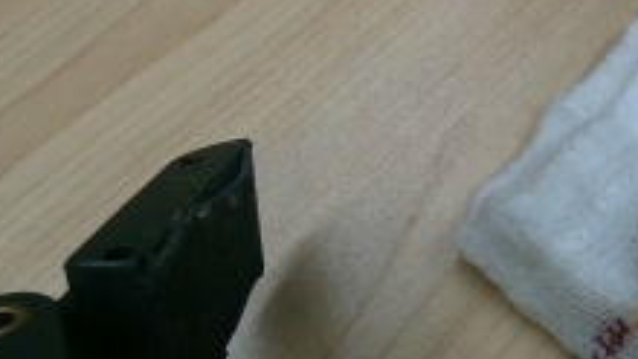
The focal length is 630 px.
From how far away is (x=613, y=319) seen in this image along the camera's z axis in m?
0.080

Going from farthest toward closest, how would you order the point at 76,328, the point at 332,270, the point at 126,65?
1. the point at 126,65
2. the point at 332,270
3. the point at 76,328

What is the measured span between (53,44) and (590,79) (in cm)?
11.1

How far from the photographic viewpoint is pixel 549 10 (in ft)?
0.407

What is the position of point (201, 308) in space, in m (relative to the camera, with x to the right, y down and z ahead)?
(-0.014, 0.016, 0.080)

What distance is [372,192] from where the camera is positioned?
11.6 centimetres

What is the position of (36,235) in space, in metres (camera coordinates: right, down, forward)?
(-0.051, 0.011, 0.126)

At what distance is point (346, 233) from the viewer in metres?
0.113

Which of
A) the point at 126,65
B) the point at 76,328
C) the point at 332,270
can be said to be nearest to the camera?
the point at 76,328

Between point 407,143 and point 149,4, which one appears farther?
point 149,4

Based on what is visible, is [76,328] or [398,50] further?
[398,50]

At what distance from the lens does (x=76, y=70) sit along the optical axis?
14.0 cm

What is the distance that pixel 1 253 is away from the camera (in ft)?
0.414

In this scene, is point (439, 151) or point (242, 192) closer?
point (242, 192)

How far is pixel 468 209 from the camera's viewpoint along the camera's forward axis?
0.109 meters

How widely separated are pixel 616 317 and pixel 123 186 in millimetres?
91

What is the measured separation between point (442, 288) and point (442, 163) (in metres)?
0.024

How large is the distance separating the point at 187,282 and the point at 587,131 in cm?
6.1

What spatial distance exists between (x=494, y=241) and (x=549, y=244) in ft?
0.063

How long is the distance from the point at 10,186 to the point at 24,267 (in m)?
0.017

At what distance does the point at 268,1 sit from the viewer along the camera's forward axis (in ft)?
0.455

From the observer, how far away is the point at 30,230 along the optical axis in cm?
12.7

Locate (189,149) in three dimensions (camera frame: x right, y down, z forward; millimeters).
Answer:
(-24, -6, 127)
